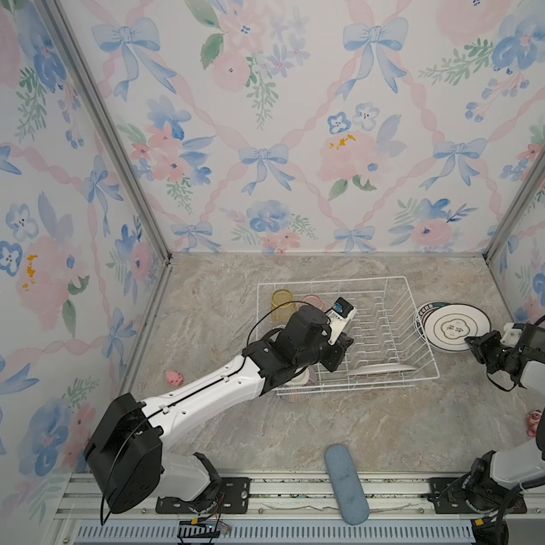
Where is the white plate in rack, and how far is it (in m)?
(385, 367), 0.818 m
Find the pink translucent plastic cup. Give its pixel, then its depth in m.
(312, 299), 0.968 m
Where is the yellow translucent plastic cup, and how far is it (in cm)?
(281, 297), 98.8 cm
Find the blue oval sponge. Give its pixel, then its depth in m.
(342, 471), 0.763 m
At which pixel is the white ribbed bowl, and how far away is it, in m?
(302, 379), 0.853 m
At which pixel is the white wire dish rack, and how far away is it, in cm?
(392, 344), 98.0 cm
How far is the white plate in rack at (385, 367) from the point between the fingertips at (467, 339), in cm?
29.4
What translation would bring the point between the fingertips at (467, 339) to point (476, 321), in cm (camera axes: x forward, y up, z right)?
2.6, 4.6, 3.7
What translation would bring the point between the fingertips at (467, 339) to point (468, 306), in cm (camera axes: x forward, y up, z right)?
5.3, 8.8, 2.8
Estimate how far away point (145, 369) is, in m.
0.955
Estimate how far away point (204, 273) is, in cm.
117.5
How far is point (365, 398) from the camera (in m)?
0.900
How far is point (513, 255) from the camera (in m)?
1.160
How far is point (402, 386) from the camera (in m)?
0.918
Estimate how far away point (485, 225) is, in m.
1.177
